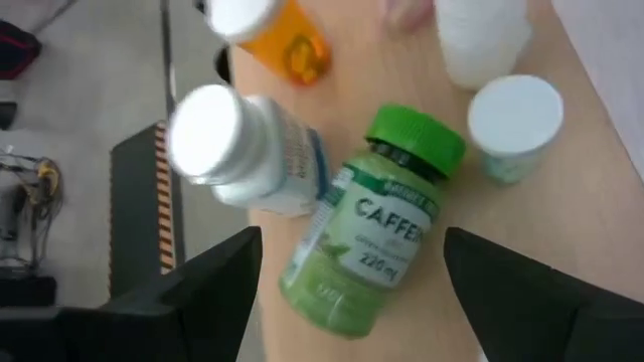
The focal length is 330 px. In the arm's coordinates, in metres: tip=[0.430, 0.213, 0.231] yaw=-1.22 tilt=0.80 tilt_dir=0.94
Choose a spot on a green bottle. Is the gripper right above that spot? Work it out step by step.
Green bottle: pixel (367, 236)
Where the gripper would land: (378, 246)
Offset right in the picture ≈ -0.004 m
Offset up in the picture ≈ 0.004 m
Picture right, in the arm's axes = (cos(yaw), sin(yaw)) = (cos(-1.22), sin(-1.22)) = (0.344, -0.939)
Picture up, in the arm's axes = (-sin(yaw), cos(yaw)) = (0.939, 0.344)
Move = offset right × picture right + offset up × picture up = -0.004 × (0.344, -0.939) + 0.004 × (0.939, 0.344) = (0.002, 0.005) m
Target = tip + move = (0.430, 0.213) + (0.002, 0.005) = (0.432, 0.218) m
Distance to move = √(0.002² + 0.005²) = 0.005 m
Lined up (within 0.02 m)? 0.005 < 0.02, so yes
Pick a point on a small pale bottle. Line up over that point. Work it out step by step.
Small pale bottle: pixel (513, 127)
Where the gripper would land: (378, 246)
Offset right in the picture ≈ 0.051 m
Offset up in the picture ≈ 0.032 m
Picture right, in the arm's axes = (cos(yaw), sin(yaw)) = (cos(-1.22), sin(-1.22)) = (0.344, -0.939)
Picture up, in the arm's axes = (-sin(yaw), cos(yaw)) = (0.939, 0.344)
Move = offset right × picture right + offset up × picture up = 0.051 × (0.344, -0.939) + 0.032 × (0.939, 0.344) = (0.048, -0.037) m
Target = tip + move = (0.430, 0.213) + (0.048, -0.037) = (0.478, 0.176) m
Distance to move = √(0.048² + (-0.037)²) = 0.061 m
Lined up already (within 0.02 m)? 0.061 ≥ 0.02, so no
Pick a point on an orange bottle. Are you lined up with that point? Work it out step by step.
Orange bottle: pixel (277, 36)
Where the gripper would land: (378, 246)
Offset right in the picture ≈ -0.047 m
Offset up in the picture ≈ 0.111 m
Picture right, in the arm's axes = (cos(yaw), sin(yaw)) = (cos(-1.22), sin(-1.22)) = (0.344, -0.939)
Picture up, in the arm's axes = (-sin(yaw), cos(yaw)) = (0.939, 0.344)
Move = offset right × picture right + offset up × picture up = -0.047 × (0.344, -0.939) + 0.111 × (0.939, 0.344) = (0.088, 0.082) m
Target = tip + move = (0.430, 0.213) + (0.088, 0.082) = (0.518, 0.295) m
Distance to move = √(0.088² + 0.082²) = 0.120 m
Lined up (within 0.02 m)? 0.120 ≥ 0.02, so no
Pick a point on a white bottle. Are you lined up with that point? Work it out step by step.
White bottle: pixel (478, 36)
Where the gripper would land: (378, 246)
Offset right in the picture ≈ 0.045 m
Offset up in the picture ≈ 0.077 m
Picture right, in the arm's axes = (cos(yaw), sin(yaw)) = (cos(-1.22), sin(-1.22)) = (0.344, -0.939)
Picture up, in the arm's axes = (-sin(yaw), cos(yaw)) = (0.939, 0.344)
Move = offset right × picture right + offset up × picture up = 0.045 × (0.344, -0.939) + 0.077 × (0.939, 0.344) = (0.088, -0.016) m
Target = tip + move = (0.430, 0.213) + (0.088, -0.016) = (0.518, 0.197) m
Distance to move = √(0.088² + (-0.016)²) = 0.089 m
Lined up (within 0.02 m)? 0.089 ≥ 0.02, so no
